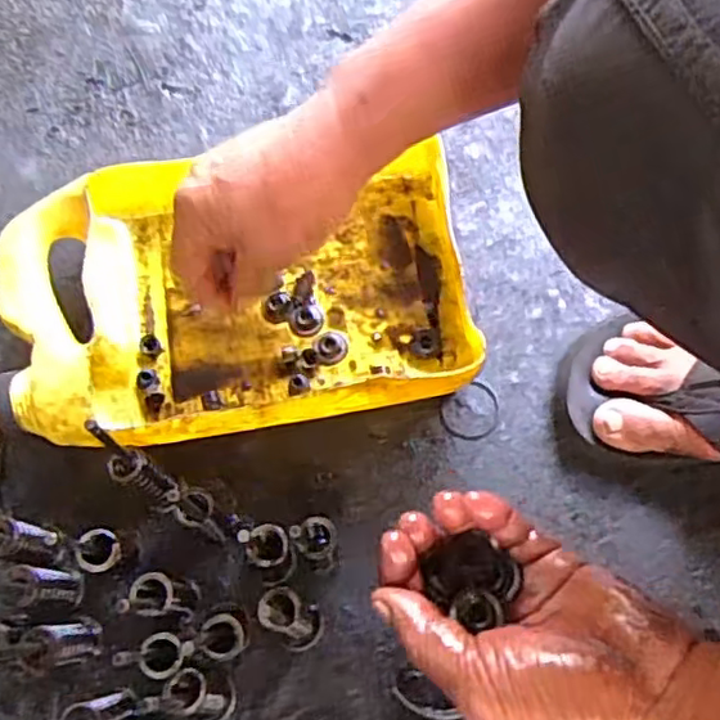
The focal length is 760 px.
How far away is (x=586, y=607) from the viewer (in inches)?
11.44

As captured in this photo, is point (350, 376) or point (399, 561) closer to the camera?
point (399, 561)

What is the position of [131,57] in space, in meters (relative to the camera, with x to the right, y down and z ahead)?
(-0.179, -0.238, 0.595)

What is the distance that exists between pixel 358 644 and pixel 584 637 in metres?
0.206

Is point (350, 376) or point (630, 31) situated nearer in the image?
point (630, 31)

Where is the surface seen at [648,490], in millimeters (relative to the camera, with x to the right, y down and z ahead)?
(182, 82, 475)

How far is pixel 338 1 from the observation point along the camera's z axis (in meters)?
0.616

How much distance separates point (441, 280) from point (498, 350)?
0.062m

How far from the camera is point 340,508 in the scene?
47.8 centimetres

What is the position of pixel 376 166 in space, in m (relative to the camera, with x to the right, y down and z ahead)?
(0.007, -0.088, 0.343)

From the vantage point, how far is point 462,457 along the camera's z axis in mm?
487

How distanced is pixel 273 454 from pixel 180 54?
333mm

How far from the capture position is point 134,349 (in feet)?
1.643

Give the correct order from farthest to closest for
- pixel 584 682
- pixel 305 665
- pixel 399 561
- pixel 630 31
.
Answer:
pixel 305 665 > pixel 399 561 > pixel 584 682 > pixel 630 31

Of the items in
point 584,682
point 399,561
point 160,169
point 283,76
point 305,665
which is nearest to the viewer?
point 584,682

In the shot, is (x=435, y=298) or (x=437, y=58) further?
(x=435, y=298)

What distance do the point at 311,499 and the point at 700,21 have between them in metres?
0.380

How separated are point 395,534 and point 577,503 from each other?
0.659ft

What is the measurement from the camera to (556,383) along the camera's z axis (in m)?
0.499

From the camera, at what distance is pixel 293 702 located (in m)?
0.445

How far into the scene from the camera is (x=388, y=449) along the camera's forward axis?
0.494 meters

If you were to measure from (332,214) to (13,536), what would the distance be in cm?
25.9

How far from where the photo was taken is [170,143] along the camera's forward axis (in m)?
0.575
